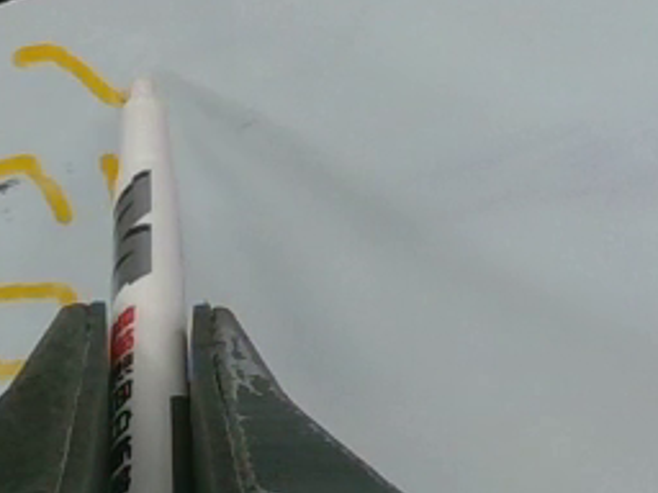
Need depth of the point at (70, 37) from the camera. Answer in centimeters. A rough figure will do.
20 cm
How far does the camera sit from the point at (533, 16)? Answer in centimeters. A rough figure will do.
21 cm
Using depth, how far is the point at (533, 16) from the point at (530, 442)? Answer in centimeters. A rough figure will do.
9 cm
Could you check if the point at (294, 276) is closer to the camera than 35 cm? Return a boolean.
true
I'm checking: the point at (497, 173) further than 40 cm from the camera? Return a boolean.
false
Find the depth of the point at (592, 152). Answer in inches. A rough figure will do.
9 in
